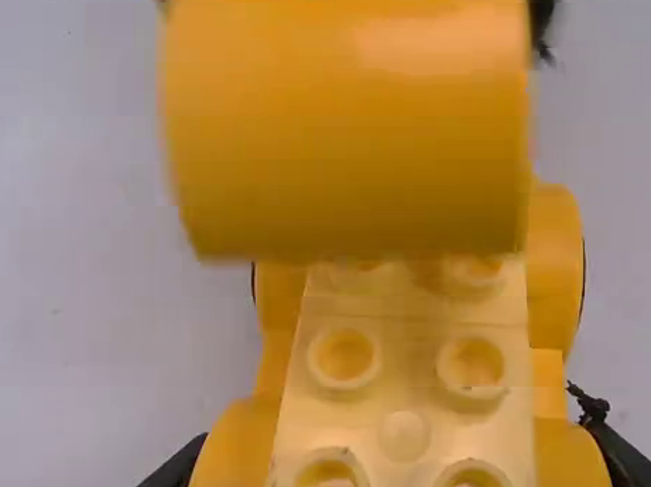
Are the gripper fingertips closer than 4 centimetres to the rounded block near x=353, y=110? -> nope
